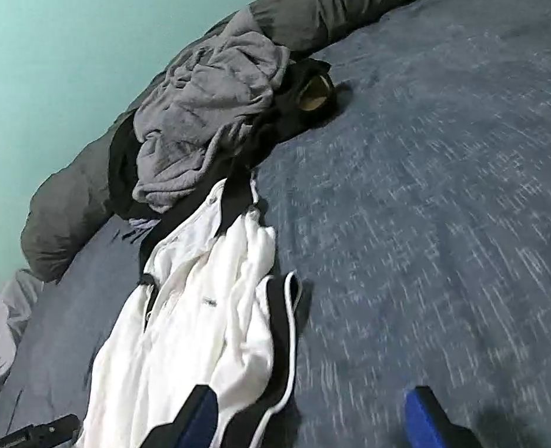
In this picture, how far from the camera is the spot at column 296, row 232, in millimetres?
319 millimetres.
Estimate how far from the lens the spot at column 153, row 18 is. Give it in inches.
36.4 inches.
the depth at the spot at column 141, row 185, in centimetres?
59.8 centimetres.
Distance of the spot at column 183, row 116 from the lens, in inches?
22.5 inches.
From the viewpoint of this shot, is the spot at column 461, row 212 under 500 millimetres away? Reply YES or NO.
YES.
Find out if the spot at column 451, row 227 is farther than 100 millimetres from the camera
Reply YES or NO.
YES.
